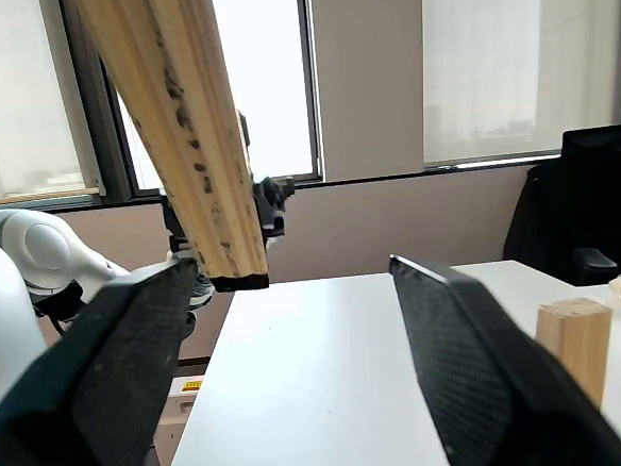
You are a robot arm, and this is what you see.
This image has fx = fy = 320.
Euclidean point 332,295–point 160,77 (millimetres) = 680
depth order point 429,295 vs point 208,170 - farther = point 208,170
point 192,233 z-depth (millimetres) = 160
